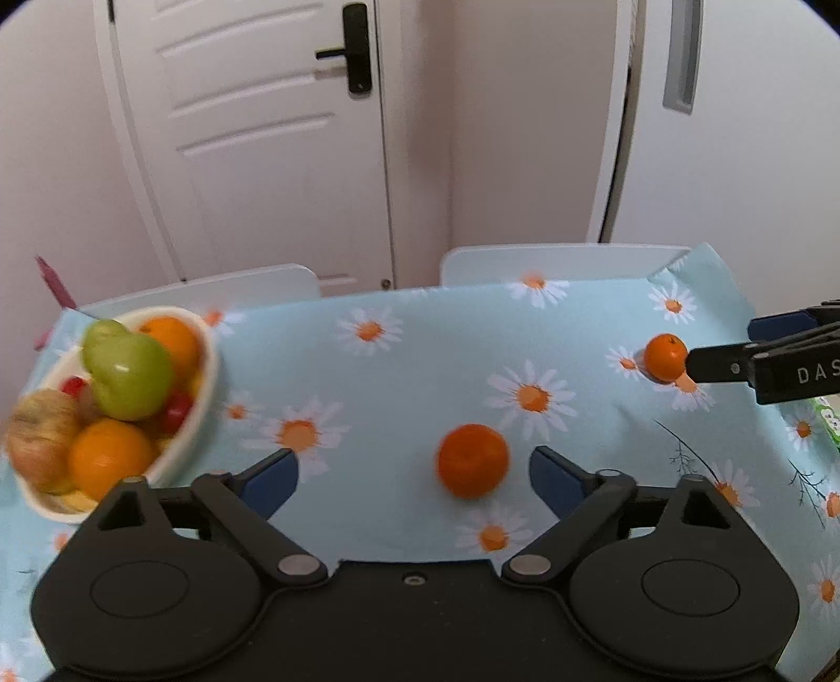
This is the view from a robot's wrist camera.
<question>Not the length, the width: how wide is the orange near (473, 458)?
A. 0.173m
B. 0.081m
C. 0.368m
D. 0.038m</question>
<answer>D</answer>
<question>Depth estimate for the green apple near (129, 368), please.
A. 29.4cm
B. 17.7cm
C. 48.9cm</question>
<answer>B</answer>
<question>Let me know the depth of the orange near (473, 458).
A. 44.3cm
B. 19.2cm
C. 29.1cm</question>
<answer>B</answer>
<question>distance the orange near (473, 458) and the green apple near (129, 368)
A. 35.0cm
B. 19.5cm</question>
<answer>B</answer>
